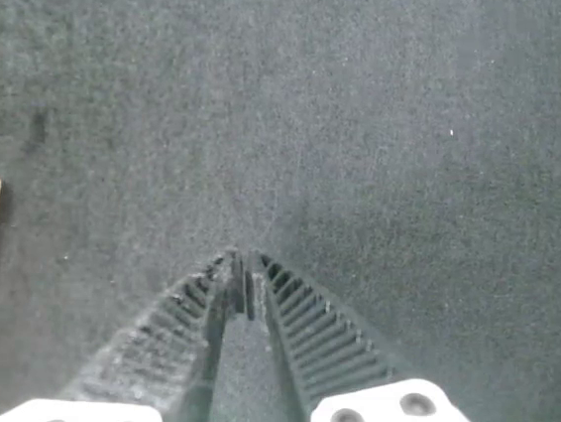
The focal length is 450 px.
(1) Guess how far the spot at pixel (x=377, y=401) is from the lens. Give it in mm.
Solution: It's about 77 millimeters away.
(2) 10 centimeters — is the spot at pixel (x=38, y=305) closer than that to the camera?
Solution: no
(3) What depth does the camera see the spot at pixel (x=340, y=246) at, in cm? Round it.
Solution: Close to 15 centimeters.
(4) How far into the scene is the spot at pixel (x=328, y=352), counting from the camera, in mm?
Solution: The spot at pixel (x=328, y=352) sits about 90 millimeters away.
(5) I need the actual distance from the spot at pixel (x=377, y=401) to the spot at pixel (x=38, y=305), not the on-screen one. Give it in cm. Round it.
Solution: ~12 centimeters
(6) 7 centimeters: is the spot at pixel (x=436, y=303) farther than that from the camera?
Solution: yes
